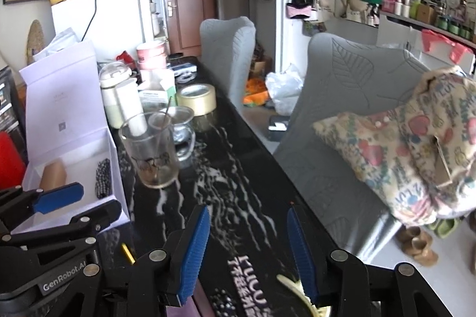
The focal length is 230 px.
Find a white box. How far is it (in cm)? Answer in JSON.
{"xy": [66, 125], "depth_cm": 39.7}
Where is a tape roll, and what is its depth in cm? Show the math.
Position in the image: (198, 97)
Edge pixels: (177, 101), (215, 98)
Size in the image = sqrt((215 - 177)**2 + (101 - 98)**2) = 38 px
Real size ~ 9.8 cm
Distance from the camera = focal length * real size / size in the image = 230 * 9.8 / 38 = 59.3 cm
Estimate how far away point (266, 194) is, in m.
0.36
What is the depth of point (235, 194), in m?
0.36
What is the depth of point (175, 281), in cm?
6.5
